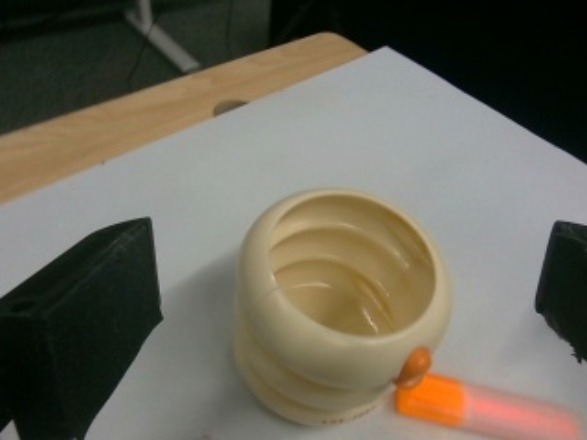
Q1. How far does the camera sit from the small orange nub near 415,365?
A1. 15.9 centimetres

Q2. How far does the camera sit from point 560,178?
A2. 41.2 centimetres

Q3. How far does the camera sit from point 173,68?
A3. 150.7 centimetres

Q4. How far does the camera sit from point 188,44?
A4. 162.1 centimetres

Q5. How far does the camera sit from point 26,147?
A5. 35.2 centimetres

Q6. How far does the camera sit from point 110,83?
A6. 139.5 centimetres

